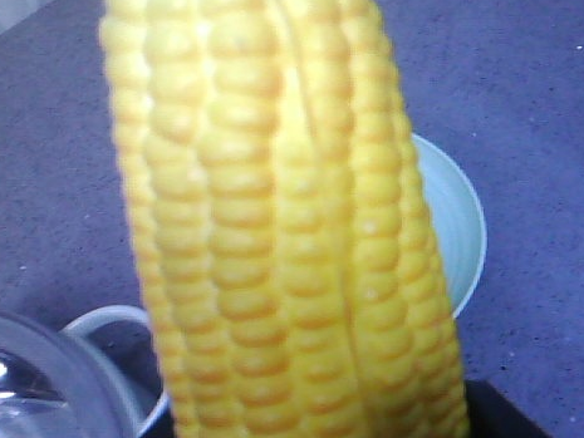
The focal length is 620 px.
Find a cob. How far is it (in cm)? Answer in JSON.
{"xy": [290, 266], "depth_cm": 8.3}
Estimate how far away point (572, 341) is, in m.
0.406
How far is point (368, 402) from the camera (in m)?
0.089
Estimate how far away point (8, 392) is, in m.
0.329
